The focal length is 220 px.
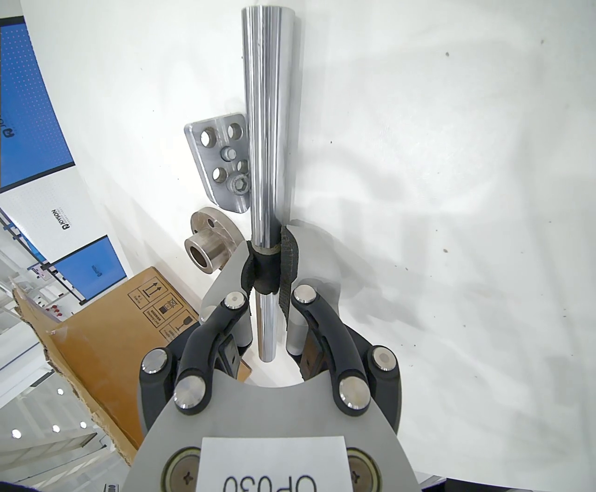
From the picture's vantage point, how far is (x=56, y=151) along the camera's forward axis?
7.381 feet

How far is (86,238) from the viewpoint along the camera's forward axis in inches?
124.11

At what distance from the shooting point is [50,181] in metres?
2.368

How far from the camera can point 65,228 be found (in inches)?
110.92

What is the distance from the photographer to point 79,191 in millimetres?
2713

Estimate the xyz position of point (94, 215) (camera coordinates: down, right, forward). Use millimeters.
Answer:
(-287, -2705, 3050)

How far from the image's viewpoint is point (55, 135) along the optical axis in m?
2.157

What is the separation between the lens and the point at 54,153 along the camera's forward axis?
224.8 cm

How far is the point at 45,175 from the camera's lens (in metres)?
2.294

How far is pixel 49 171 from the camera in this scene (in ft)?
7.558

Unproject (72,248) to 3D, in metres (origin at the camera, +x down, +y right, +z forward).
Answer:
(0.169, -3.057, 3.057)
